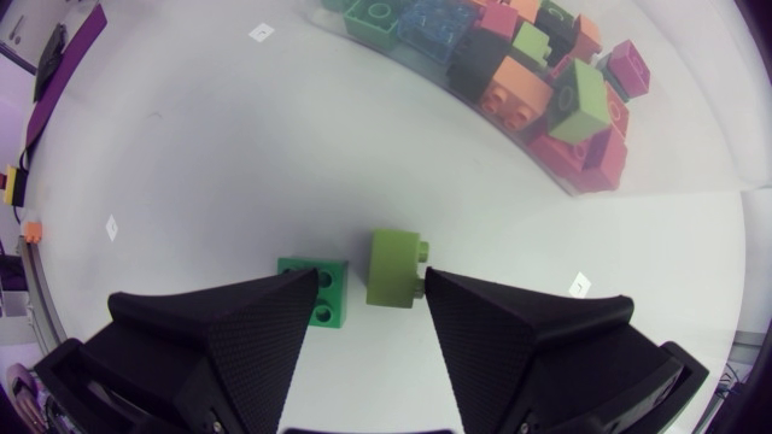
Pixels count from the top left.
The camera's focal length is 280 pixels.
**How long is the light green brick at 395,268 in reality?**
about 1.3 inches

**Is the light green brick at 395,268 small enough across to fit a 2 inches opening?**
yes

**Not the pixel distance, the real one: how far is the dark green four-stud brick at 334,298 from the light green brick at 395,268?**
about 1.2 inches

